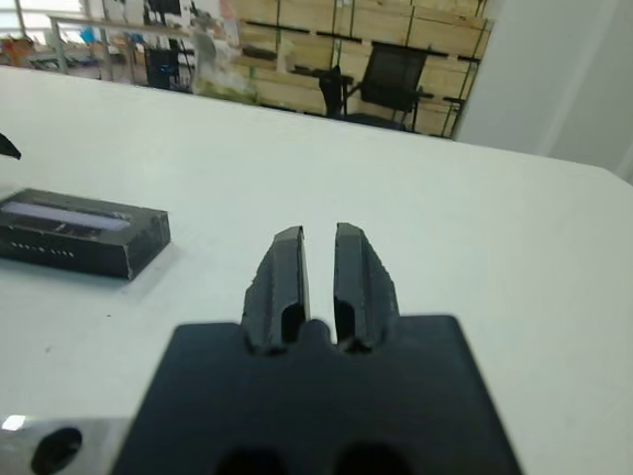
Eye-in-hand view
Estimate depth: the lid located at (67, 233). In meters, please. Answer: 0.21 m
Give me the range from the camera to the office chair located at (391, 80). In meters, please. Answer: 2.38 m
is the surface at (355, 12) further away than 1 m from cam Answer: yep
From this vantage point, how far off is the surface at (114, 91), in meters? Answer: 0.73 m
